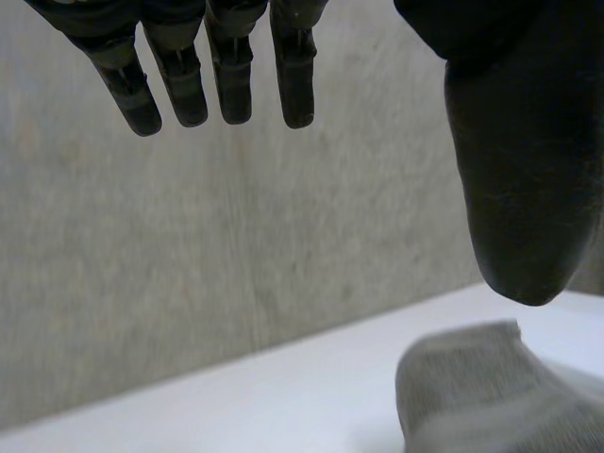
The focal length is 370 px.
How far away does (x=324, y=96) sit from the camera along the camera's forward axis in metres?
0.762

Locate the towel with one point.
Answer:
(491, 391)

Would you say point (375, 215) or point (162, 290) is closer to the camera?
point (162, 290)

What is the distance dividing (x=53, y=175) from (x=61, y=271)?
0.151m

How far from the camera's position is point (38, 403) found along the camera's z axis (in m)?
0.571

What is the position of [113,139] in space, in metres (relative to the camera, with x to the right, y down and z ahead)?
(-0.310, -0.149, 0.604)

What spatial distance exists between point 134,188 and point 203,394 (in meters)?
0.355

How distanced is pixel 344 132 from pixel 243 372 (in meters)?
0.513

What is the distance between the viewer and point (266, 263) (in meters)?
0.719

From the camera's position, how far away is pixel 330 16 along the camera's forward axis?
2.505ft

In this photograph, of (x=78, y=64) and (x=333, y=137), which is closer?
(x=78, y=64)

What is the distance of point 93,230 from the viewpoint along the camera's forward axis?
1.955 feet

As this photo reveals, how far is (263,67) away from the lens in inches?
27.78

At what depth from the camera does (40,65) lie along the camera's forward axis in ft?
1.838

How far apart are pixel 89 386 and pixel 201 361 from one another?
18.0cm

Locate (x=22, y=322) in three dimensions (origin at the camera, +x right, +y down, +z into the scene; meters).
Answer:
(-0.428, 0.141, 0.560)

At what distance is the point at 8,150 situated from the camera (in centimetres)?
54.7
